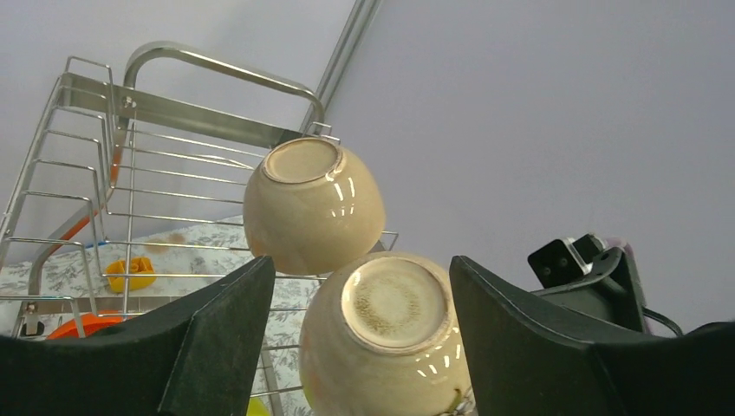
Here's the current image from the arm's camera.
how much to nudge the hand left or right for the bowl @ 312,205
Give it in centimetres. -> 3.7 cm to the left
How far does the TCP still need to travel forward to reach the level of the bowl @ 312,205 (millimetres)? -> 85 mm
